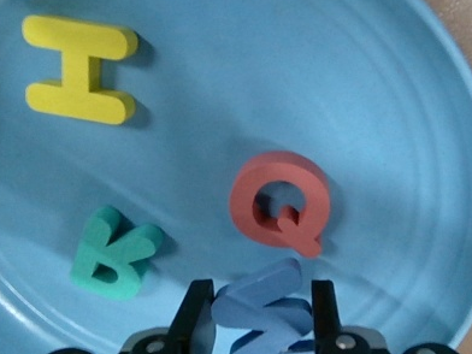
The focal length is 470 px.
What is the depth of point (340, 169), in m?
0.152
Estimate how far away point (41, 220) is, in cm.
16.6
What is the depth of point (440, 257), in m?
0.154
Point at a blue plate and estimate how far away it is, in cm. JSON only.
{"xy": [285, 40], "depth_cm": 13.7}
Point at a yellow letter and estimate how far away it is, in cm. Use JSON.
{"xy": [86, 41], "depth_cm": 13.3}
